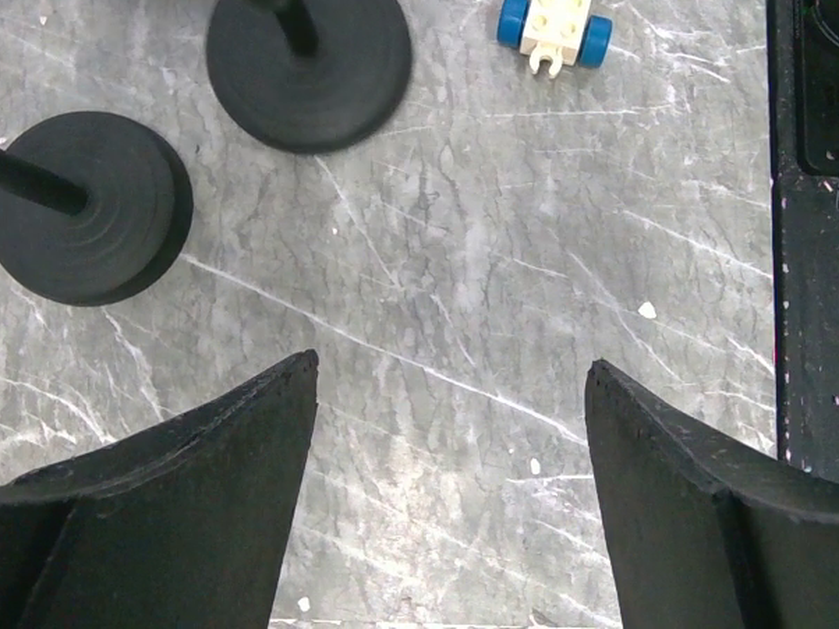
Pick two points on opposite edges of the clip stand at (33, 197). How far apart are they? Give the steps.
Actual span ≈ 9.0 cm
Edges: (23, 285), (42, 123)
Span in pixels = √((42 - 23)² + (285 - 123)²) = 163 px
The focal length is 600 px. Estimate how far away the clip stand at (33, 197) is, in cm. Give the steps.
Distance = focal length × actual span / span in pixels = 600 × 9.0 / 163 = 33.1 cm
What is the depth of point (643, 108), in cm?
35.3
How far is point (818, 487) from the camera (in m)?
0.075
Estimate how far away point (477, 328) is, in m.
0.336
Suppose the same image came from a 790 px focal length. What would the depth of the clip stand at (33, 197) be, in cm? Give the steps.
Distance = focal length × actual span / span in pixels = 790 × 9.0 / 163 = 43.6 cm
